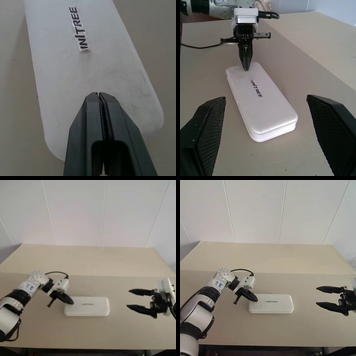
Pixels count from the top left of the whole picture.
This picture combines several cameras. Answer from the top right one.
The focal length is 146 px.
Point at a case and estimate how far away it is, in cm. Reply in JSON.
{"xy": [262, 102], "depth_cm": 27.1}
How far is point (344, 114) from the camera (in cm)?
6.9
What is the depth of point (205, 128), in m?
0.065
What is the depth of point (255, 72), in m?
0.343
